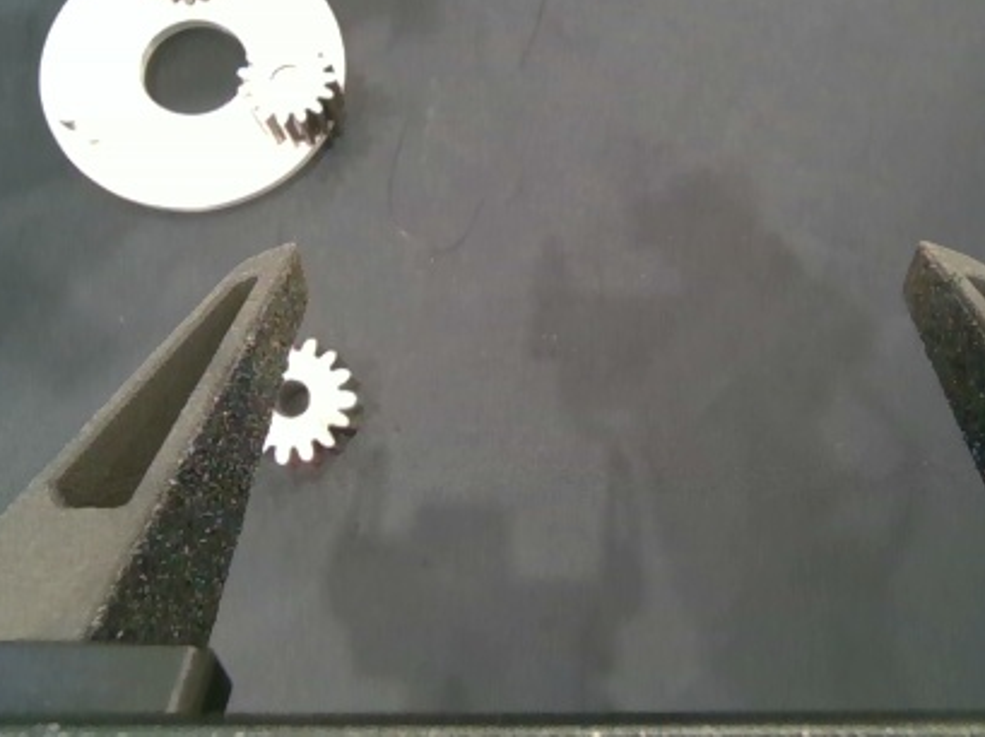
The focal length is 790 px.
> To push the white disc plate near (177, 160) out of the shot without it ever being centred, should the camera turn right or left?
right
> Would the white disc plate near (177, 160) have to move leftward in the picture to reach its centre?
no
